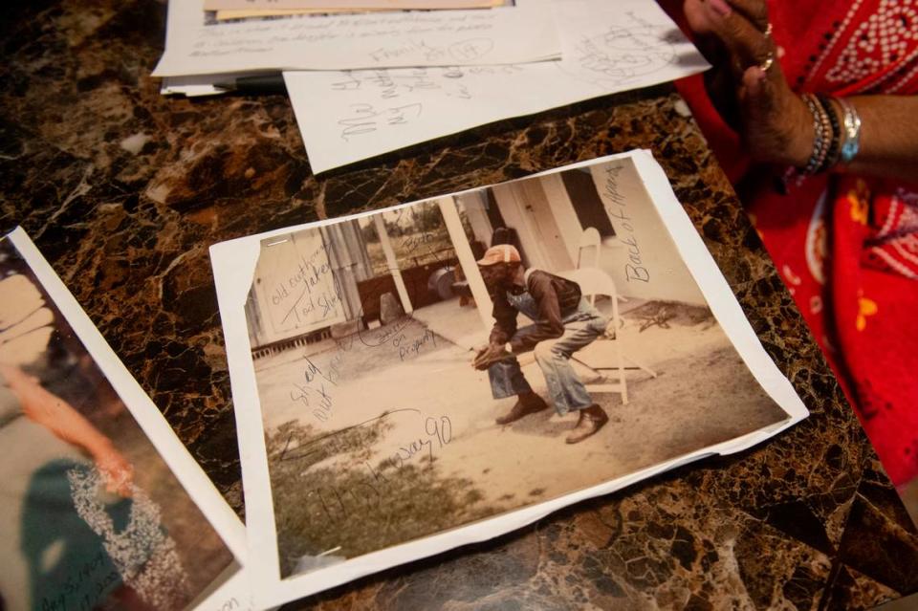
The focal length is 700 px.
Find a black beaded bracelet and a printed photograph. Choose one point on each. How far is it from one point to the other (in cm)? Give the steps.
Black beaded bracelet: pixel (817, 135), depth ≈ 47.5 cm
Printed photograph: pixel (482, 360), depth ≈ 35.9 cm
Gap across the image ≈ 27.2 cm
Depth gap = 47.5 − 35.9 = 11.6 cm
Straight-line distance = √(gap across the image² + depth gap²) = √(27.2² + 11.6²) = 29.6 cm
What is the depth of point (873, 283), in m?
0.500
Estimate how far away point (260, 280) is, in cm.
38.7
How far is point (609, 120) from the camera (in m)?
0.448
